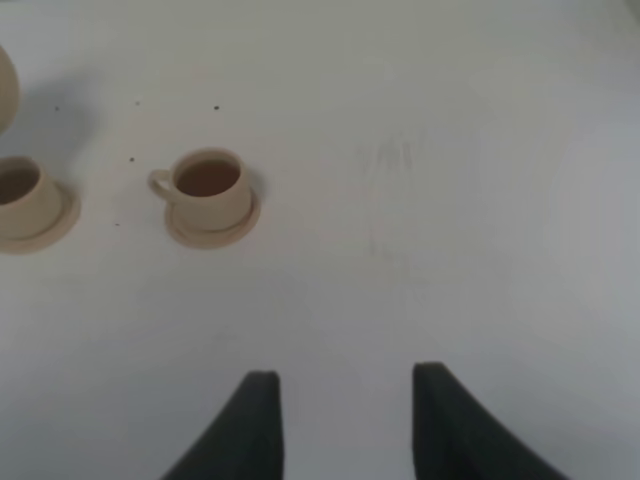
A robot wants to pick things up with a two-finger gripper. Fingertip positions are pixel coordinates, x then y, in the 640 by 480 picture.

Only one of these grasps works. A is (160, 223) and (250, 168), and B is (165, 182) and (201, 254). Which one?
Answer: A

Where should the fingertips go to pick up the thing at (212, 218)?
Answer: [[158, 213], [264, 187]]

